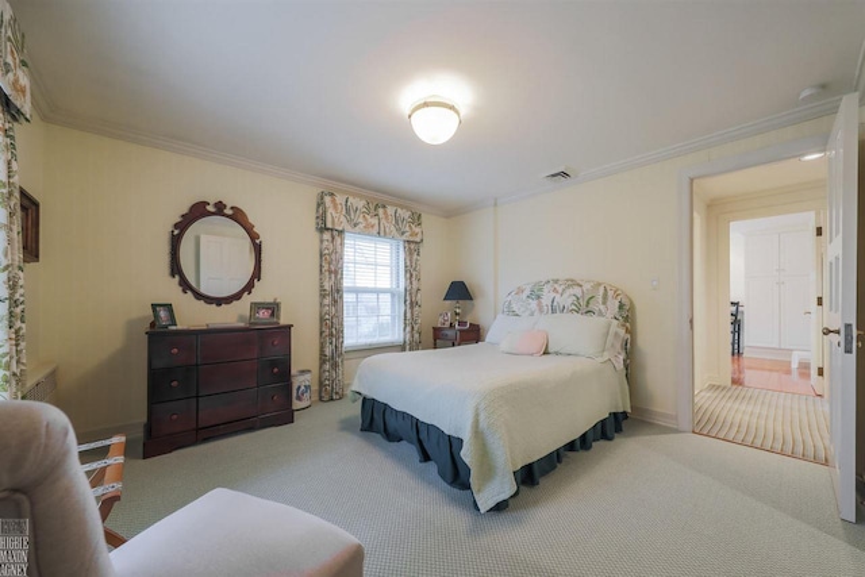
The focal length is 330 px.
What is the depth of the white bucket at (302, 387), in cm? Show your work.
Endpoints: (301, 369), (301, 409)
True size ≈ 40.6 cm
Size in the image = 409 - 369 = 40 px
Distance = focal length × true size / size in the image = 330 × 40.6 / 40 = 334.9 cm
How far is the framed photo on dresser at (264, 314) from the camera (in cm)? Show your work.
Endpoints: (249, 313), (280, 313)
True size ≈ 29.3 cm
Size in the image = 280 - 249 = 31 px
Distance = focal length × true size / size in the image = 330 × 29.3 / 31 = 311.9 cm
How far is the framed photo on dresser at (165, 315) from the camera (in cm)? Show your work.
Endpoints: (152, 323), (177, 323)
True size ≈ 19.6 cm
Size in the image = 177 - 152 = 25 px
Distance = focal length × true size / size in the image = 330 × 19.6 / 25 = 258.7 cm
